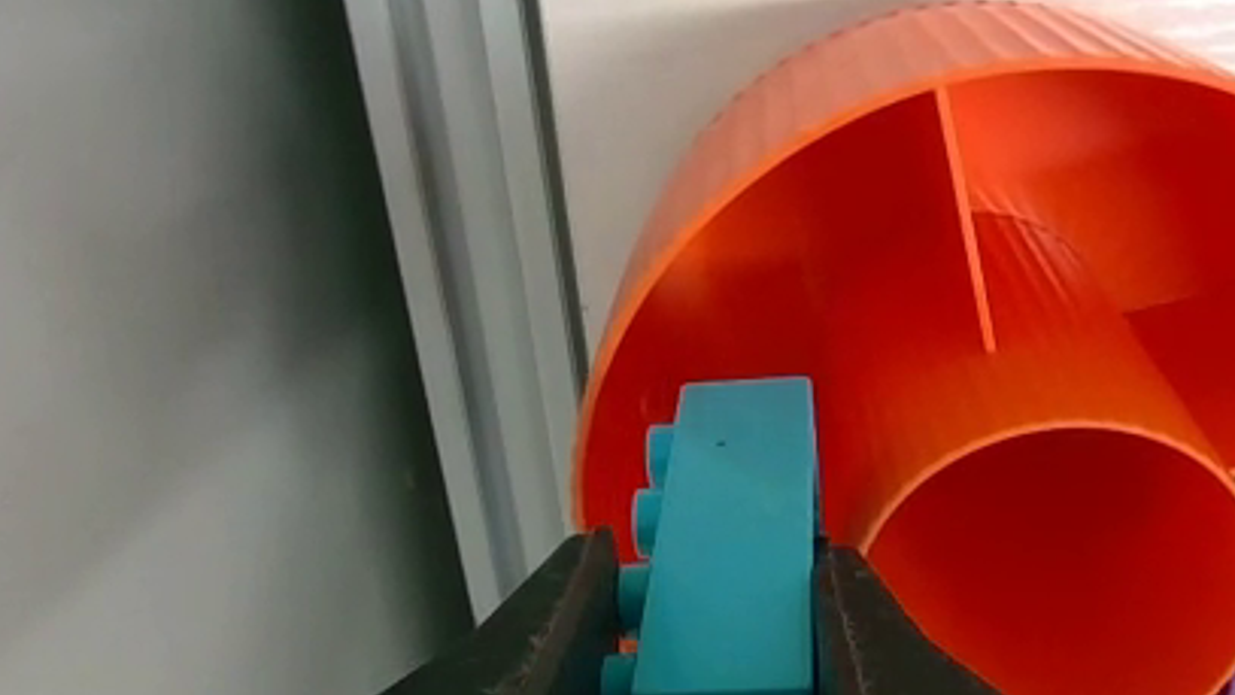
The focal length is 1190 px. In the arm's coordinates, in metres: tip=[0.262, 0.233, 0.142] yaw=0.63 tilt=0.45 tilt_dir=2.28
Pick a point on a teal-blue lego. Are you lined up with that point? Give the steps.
Teal-blue lego: pixel (729, 511)
Where the gripper would land: (716, 571)
Offset right in the image ≈ 0.001 m
Offset up in the image ≈ 0.007 m
Image right, in the arm's axes = (cos(yaw), sin(yaw)) = (cos(0.63), sin(0.63)) = (0.808, 0.589)
Image up, in the arm's axes = (-sin(yaw), cos(yaw)) = (-0.589, 0.808)
Move = offset right × image right + offset up × image up = 0.001 × (0.808, 0.589) + 0.007 × (-0.589, 0.808) = (-0.003, 0.006) m
New position = tip + move = (0.262, 0.233) + (-0.003, 0.006) = (0.259, 0.239) m
Length of the move = √((-0.003)² + 0.006²) = 0.007 m
Lined up (within 0.02 m)? 0.007 < 0.02, so yes
